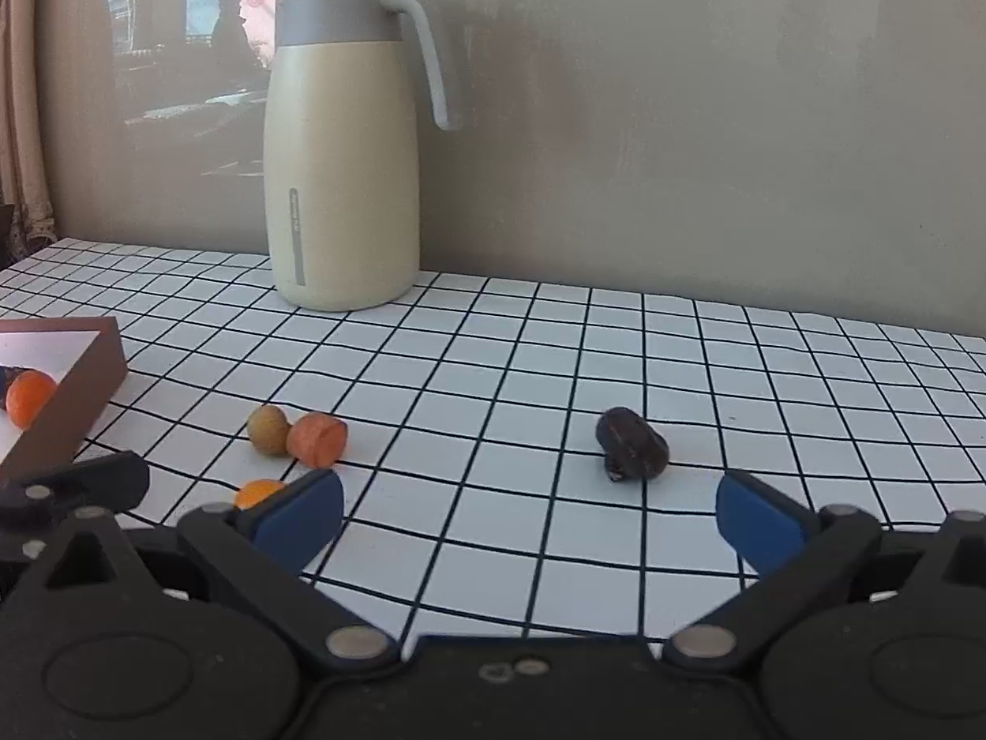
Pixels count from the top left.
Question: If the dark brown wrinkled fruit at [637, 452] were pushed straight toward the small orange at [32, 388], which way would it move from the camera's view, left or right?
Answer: left

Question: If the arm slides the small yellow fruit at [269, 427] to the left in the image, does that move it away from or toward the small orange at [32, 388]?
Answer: toward

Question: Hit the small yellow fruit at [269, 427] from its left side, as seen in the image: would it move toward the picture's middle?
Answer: yes

